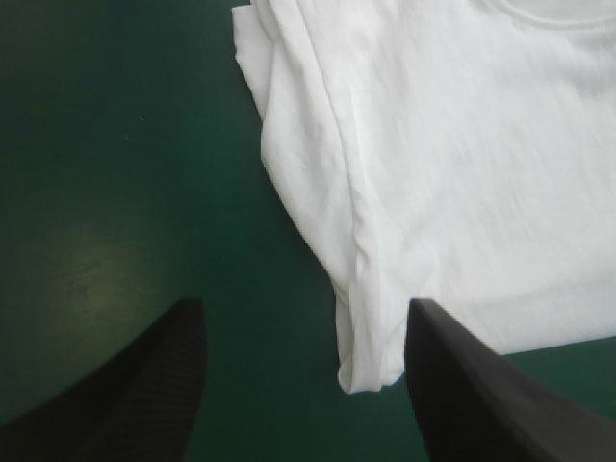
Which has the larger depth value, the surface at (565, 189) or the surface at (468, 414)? surface at (565, 189)
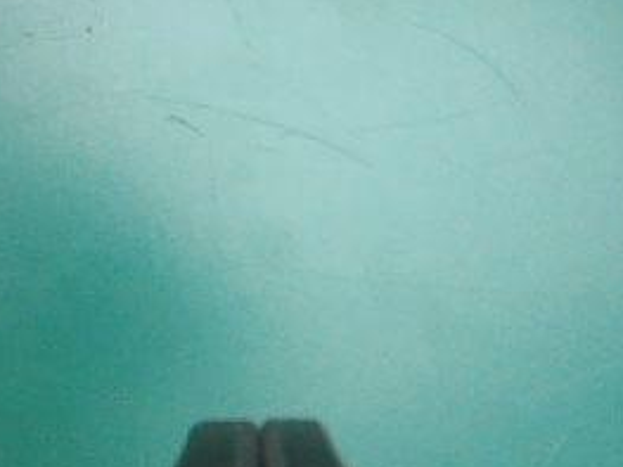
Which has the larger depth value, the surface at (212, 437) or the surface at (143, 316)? surface at (143, 316)
